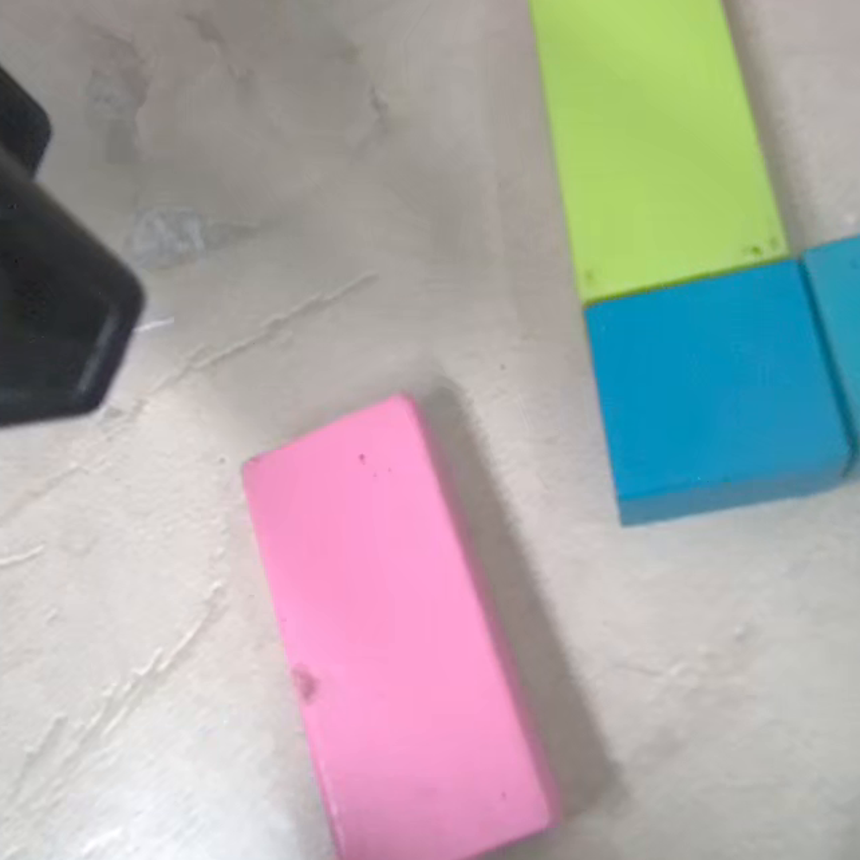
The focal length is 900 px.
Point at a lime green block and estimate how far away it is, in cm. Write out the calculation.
Position in the image: (650, 117)
Edge pixels: (554, 137), (745, 91)
Size in pixels = sqrt((745 - 554)^2 + (137 - 91)^2) = 196 px
True size: about 2.9 cm
Distance = focal length * true size / size in pixels = 900 * 2.9 / 196 = 13.3 cm
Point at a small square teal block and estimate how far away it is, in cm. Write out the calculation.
Position in the image: (721, 413)
Edge pixels: (603, 413), (830, 370)
Size in pixels = sqrt((830 - 603)^2 + (413 - 370)^2) = 231 px
True size: about 3.0 cm
Distance = focal length * true size / size in pixels = 900 * 3.0 / 231 = 11.7 cm
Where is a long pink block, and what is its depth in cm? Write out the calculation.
Position in the image: (418, 732)
Edge pixels: (293, 679), (487, 610)
Size in pixels = sqrt((487 - 293)^2 + (679 - 610)^2) = 206 px
True size: about 2.8 cm
Distance = focal length * true size / size in pixels = 900 * 2.8 / 206 = 12.2 cm
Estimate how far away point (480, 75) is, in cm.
16.9
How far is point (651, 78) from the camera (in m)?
0.142
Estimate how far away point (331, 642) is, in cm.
12.5
